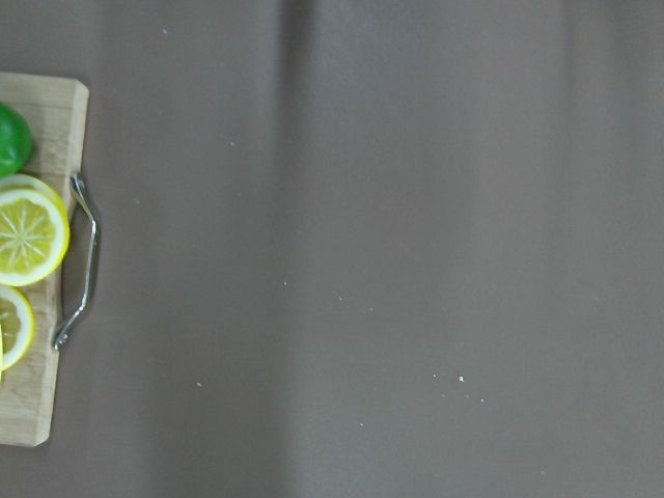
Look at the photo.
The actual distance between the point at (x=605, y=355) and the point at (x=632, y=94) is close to 18.3 cm.
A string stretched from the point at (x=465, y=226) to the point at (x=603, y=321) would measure 11.4 cm.
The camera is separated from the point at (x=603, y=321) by 32.8 cm.
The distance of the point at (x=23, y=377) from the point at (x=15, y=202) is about 11.1 cm.
